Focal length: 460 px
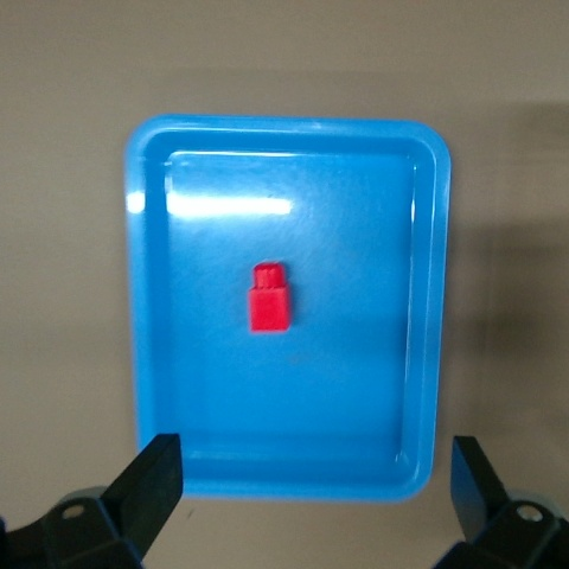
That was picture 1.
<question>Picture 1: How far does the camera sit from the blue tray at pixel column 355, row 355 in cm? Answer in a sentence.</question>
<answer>The camera's distance to the blue tray at pixel column 355, row 355 comes out to 42.3 centimeters.</answer>
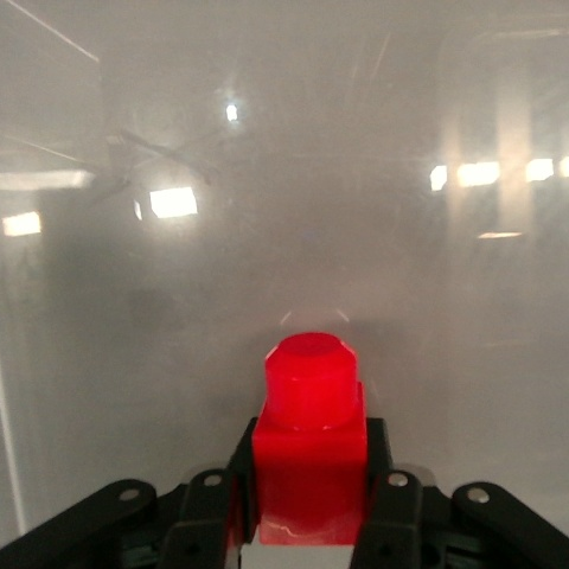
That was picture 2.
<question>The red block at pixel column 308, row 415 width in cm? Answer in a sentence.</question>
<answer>A grasp on the red block at pixel column 308, row 415 requires a jaw opening of about 3.1 centimeters.</answer>
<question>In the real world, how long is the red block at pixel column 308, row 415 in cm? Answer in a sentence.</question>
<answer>Based on the photo, the length of the red block at pixel column 308, row 415 is estimated at 6.0 centimeters.</answer>
